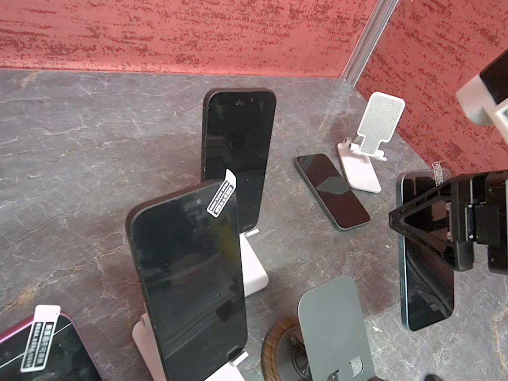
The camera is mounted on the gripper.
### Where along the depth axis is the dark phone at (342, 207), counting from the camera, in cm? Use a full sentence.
The dark phone at (342, 207) has a depth from the camera of 47.6cm.

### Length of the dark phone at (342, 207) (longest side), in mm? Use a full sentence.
Based on the photo, the length of the dark phone at (342, 207) is estimated at 145mm.

